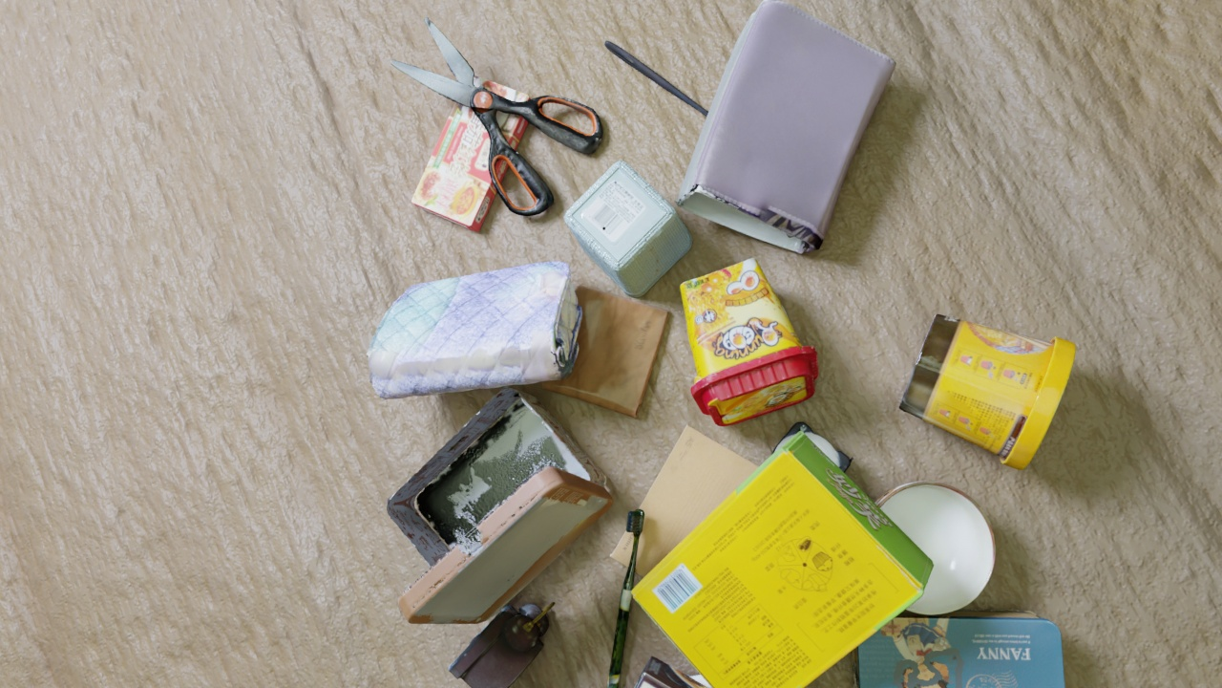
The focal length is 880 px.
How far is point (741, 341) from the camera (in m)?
0.759
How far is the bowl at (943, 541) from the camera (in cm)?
78.2
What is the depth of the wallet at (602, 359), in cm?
88.2
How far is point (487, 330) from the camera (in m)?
0.807
